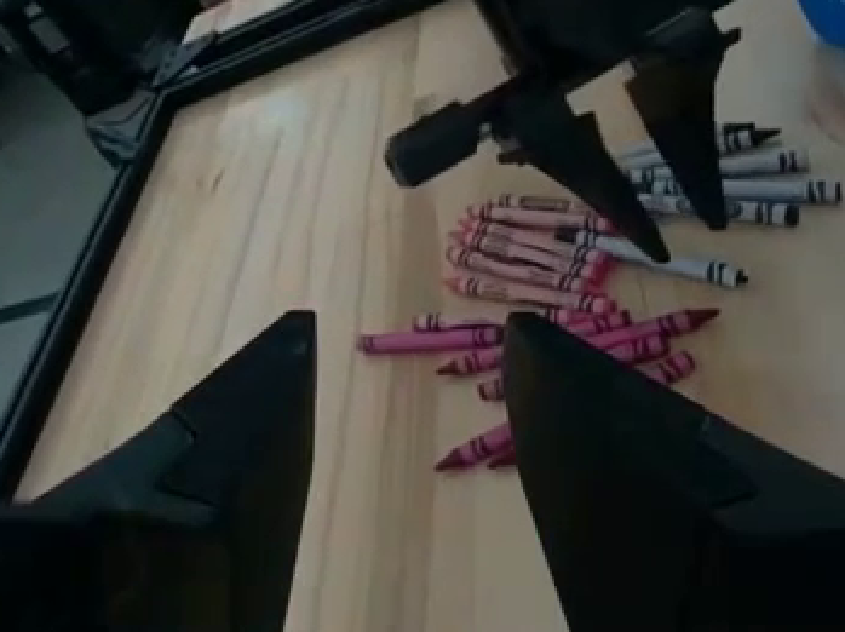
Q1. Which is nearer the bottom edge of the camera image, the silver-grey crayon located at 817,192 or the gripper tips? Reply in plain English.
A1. The gripper tips are closer to the bottom edge than the silver-grey crayon located at 817,192.

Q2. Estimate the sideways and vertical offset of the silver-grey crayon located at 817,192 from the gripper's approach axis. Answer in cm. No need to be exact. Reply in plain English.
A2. The in-plane displacement from the gripper axis to the silver-grey crayon located at 817,192 amounts to 19cm right and 5cm down.

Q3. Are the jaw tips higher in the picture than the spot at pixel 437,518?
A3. Yes.

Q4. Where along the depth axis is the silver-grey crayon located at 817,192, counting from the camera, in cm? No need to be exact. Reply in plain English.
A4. Looks like 33cm.

